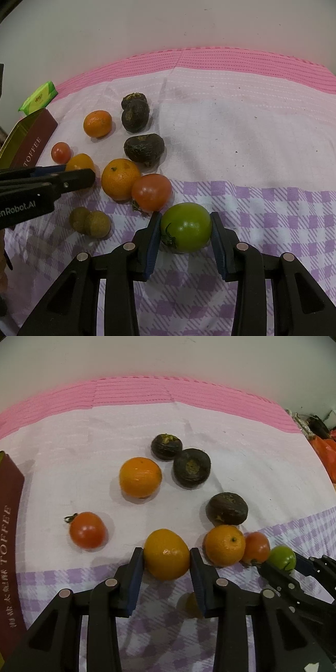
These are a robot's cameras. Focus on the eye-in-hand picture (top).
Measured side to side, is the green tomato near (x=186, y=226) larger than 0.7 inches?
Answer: yes
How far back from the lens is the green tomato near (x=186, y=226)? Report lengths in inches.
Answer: 3.8
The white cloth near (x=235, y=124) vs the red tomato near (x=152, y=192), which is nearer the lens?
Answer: red tomato
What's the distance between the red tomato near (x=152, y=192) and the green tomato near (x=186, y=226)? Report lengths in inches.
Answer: 1.5
